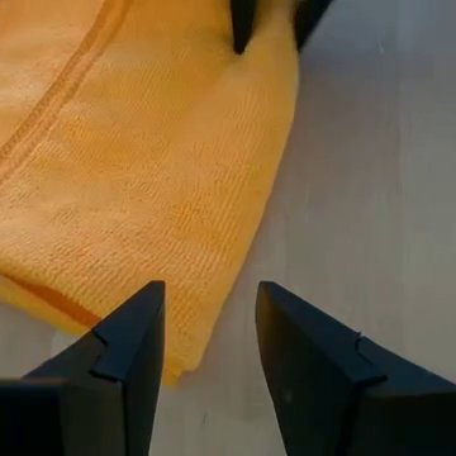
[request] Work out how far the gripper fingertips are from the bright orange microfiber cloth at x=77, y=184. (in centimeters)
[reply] 10.9 cm
